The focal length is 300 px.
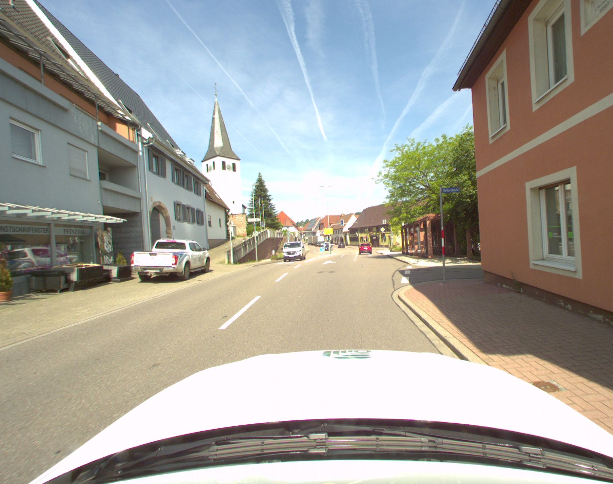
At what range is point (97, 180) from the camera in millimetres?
14693

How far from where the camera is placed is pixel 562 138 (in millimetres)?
4285

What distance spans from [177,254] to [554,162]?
12.8 metres

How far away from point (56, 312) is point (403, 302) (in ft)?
27.6

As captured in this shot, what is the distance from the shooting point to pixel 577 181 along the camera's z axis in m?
4.02

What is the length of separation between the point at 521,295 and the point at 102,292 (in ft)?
41.0

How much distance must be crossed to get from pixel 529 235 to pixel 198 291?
9614 millimetres

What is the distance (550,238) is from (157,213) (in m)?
22.5

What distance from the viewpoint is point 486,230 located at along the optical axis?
7.65 meters

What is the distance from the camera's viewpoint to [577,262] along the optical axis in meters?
4.15

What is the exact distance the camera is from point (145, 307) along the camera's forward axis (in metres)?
8.31

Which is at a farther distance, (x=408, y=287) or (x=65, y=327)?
(x=408, y=287)

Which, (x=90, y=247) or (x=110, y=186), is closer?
(x=90, y=247)

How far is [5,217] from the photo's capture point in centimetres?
1010

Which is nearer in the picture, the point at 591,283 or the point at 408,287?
the point at 591,283

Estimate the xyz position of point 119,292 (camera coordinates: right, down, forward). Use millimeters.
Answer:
(-6219, 1676, 11050)

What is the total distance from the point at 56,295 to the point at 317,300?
8718mm

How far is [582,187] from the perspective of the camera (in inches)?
155

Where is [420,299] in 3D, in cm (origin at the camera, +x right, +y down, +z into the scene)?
(260, 128, 648)

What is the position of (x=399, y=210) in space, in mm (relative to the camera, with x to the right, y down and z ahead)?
(7944, -2626, 24397)

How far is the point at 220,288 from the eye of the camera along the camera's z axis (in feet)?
34.8

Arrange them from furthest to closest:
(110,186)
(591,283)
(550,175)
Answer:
1. (110,186)
2. (550,175)
3. (591,283)

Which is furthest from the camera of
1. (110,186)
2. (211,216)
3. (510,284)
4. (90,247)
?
(211,216)
